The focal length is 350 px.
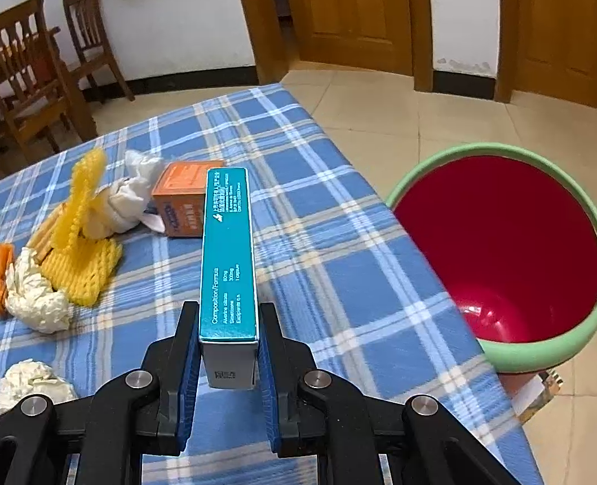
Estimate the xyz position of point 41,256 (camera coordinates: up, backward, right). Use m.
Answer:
(-0.015, -0.240, -0.219)

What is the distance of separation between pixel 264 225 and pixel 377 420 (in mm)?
207

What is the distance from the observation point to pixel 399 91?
1642 millimetres

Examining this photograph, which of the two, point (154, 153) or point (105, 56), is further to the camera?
point (105, 56)

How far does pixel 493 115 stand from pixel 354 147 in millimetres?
782

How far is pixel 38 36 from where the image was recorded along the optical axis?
3.220ft

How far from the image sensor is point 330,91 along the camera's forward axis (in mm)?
1717

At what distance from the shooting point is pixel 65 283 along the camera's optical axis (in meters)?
0.230

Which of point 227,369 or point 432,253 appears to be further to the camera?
point 432,253

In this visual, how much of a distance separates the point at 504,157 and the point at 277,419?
0.369 meters

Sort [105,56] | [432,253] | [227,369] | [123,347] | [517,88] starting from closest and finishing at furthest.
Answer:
[227,369], [123,347], [432,253], [517,88], [105,56]

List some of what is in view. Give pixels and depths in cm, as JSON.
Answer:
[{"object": "round bin", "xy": [505, 254], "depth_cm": 40.3}]

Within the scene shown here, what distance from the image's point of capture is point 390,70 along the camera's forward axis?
72.11 inches

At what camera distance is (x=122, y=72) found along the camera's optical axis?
6.623 feet

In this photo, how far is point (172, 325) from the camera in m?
0.213

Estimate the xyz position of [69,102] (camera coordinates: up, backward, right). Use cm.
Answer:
(66.3, -128.1, -105.4)

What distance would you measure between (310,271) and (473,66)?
5.756ft

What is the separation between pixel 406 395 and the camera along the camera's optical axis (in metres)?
0.166
